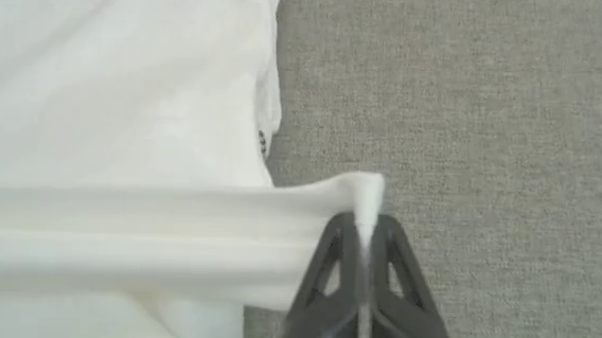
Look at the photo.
Camera distance of point <229, 161> in cm? Answer in JSON. -> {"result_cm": 18}
How far from point <236, 206> is point <588, 166> in cm? Answer in JSON. -> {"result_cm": 12}
From the camera, how far is point <11, 13> in cm? Answer in JSON. -> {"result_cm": 23}
Estimate how far from the lens point <0, 244> is. (in cm) Answer in JSON. -> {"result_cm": 18}
